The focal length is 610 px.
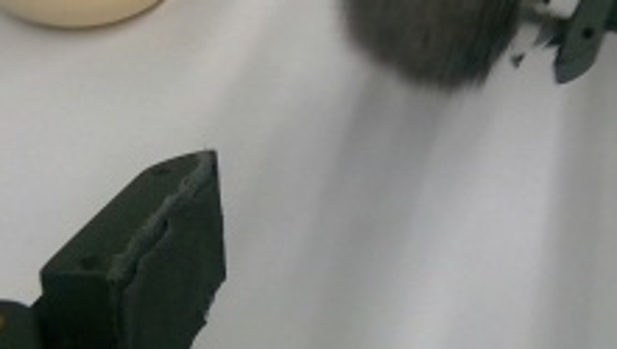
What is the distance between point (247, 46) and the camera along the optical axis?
0.313 m

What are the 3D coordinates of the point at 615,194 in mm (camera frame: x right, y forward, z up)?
(140, 261, -9)

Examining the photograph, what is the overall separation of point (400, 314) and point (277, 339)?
47 mm

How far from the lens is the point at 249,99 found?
11.55 inches

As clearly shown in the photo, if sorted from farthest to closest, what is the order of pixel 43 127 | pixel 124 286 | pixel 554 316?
pixel 43 127, pixel 554 316, pixel 124 286

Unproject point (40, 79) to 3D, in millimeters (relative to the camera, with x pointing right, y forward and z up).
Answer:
(-125, 301, 45)

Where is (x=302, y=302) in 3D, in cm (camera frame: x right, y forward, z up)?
(-0.1, 23.6, -4.9)

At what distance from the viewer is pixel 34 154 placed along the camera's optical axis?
27.7 cm

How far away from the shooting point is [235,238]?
25.2 cm

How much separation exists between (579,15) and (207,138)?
175mm

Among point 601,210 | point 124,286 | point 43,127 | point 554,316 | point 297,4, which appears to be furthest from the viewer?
point 297,4

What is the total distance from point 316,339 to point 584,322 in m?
0.105

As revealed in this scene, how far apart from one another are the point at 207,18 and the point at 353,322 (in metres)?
0.180

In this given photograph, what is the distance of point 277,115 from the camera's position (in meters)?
0.287

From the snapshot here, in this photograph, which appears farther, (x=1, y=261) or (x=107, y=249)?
(x=1, y=261)

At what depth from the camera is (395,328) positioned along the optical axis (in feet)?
0.753

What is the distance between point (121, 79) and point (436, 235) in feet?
0.546

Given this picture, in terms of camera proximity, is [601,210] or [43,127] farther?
[43,127]

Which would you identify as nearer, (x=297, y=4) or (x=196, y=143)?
(x=196, y=143)

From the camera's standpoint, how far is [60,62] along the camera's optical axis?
30.7 cm

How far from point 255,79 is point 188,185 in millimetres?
217

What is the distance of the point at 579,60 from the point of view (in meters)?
0.158

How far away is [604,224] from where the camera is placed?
0.828ft
